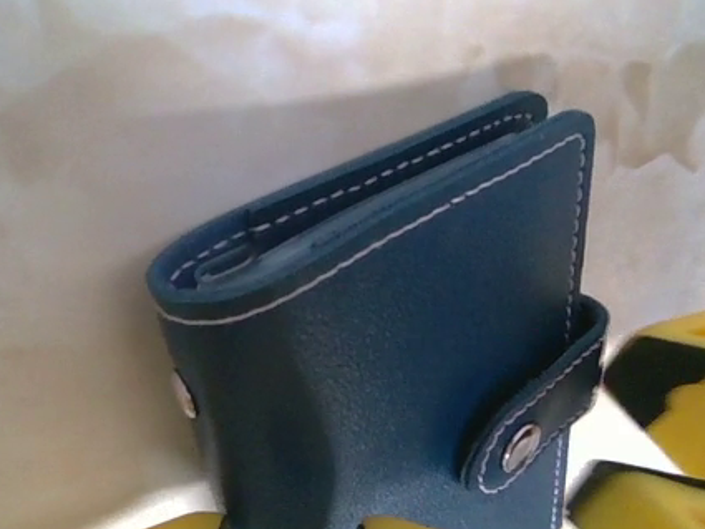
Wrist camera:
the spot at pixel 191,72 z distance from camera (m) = 0.076
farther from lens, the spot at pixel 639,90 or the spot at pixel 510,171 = spot at pixel 639,90
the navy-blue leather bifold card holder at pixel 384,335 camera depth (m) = 0.088
